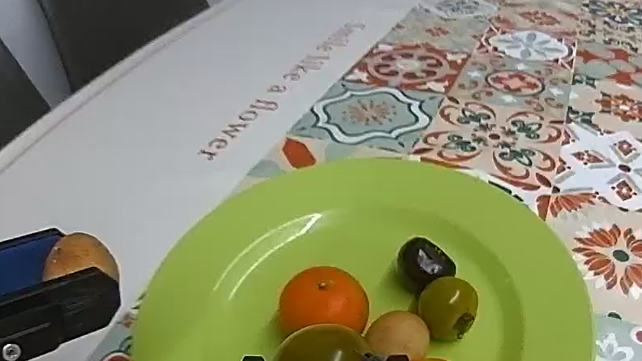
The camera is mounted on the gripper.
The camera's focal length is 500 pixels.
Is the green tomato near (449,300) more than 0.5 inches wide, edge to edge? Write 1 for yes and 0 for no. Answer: 1
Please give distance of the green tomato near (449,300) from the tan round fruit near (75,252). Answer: 6.0 inches.
